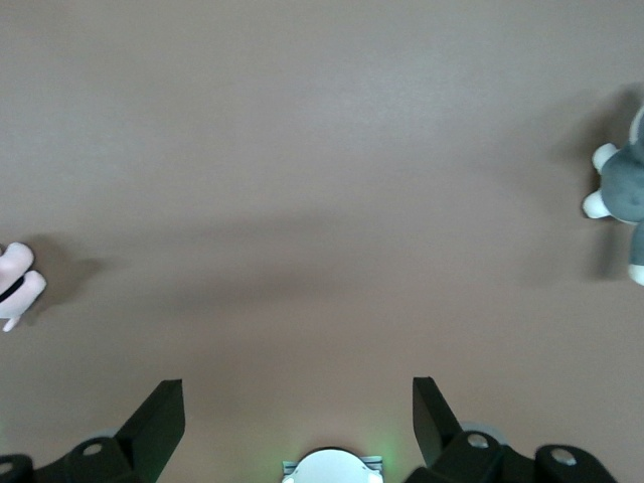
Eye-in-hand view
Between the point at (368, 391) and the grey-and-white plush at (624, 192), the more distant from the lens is the point at (368, 391).
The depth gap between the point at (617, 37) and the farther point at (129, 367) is 141 mm.
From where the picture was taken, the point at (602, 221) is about 602 mm away.
